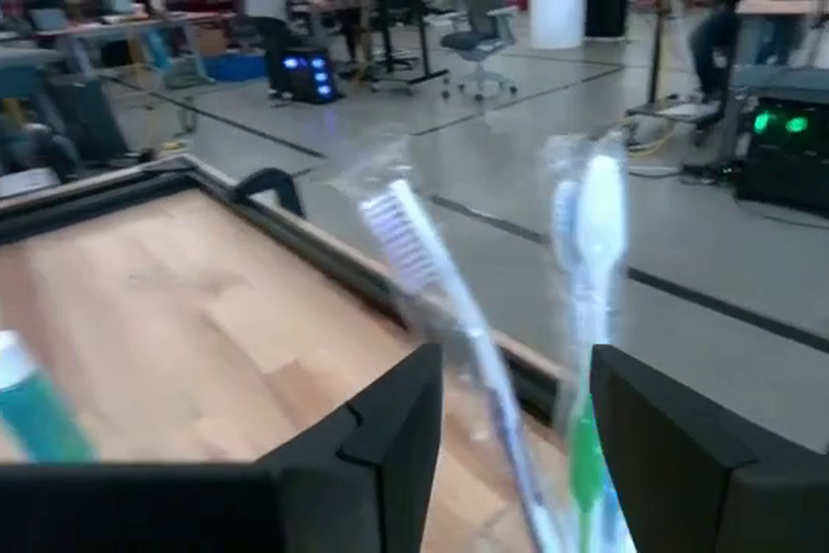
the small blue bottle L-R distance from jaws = 9.2 inches left
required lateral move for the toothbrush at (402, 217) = left
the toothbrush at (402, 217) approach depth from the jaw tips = 1.9 inches
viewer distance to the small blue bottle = 9.7 inches
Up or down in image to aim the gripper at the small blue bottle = down
